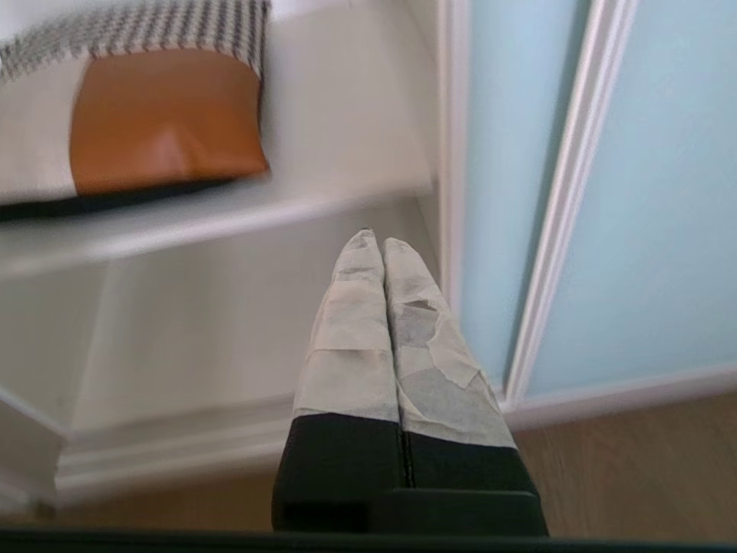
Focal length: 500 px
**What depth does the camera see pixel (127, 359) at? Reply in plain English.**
Somewhere near 1044 mm.

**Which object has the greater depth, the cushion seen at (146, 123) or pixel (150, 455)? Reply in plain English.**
pixel (150, 455)

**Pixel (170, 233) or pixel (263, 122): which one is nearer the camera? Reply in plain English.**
Should be pixel (170, 233).

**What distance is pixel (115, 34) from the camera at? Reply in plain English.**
About 626 mm from the camera.

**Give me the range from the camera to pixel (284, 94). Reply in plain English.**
731 mm from the camera.

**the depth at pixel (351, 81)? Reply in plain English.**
The camera is 740 mm from pixel (351, 81).

